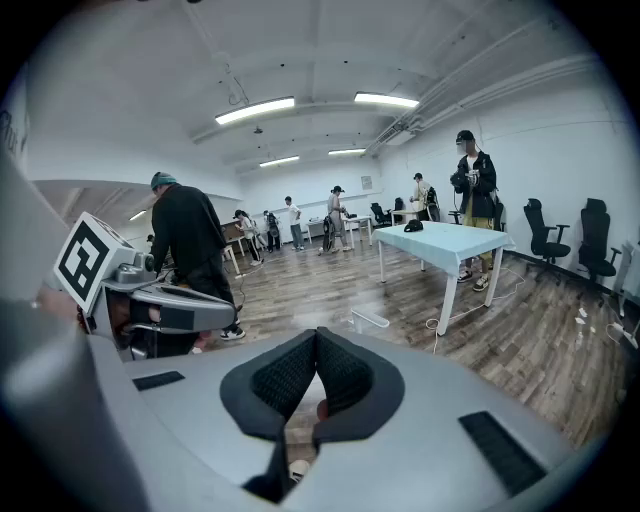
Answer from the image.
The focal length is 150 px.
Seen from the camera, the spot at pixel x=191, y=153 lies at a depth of 2.45 metres.
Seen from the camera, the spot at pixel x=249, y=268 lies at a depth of 3.86 metres.
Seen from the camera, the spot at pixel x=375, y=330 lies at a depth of 1.26 metres.
